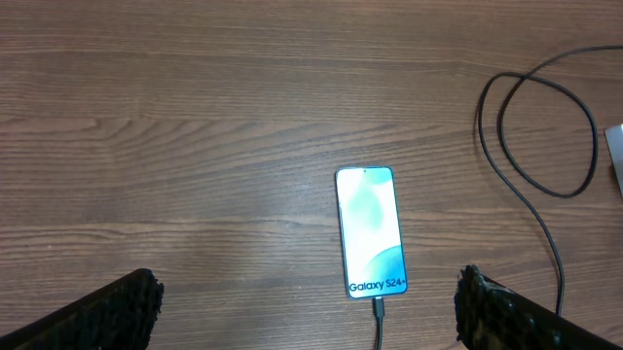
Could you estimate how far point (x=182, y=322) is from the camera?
34 cm
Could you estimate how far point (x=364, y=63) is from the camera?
45 cm
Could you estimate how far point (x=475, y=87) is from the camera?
47 cm
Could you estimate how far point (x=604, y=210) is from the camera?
46 cm
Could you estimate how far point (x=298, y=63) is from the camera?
43 cm
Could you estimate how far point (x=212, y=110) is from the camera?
40 cm
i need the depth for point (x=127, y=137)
37 cm
